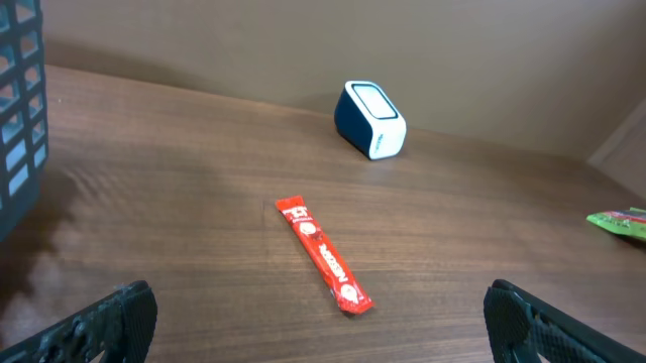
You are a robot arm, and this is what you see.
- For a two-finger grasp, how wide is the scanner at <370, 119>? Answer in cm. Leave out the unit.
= 14.0
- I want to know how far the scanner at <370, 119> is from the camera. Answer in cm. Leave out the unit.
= 51.6
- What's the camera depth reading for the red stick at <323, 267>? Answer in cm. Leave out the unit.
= 31.3
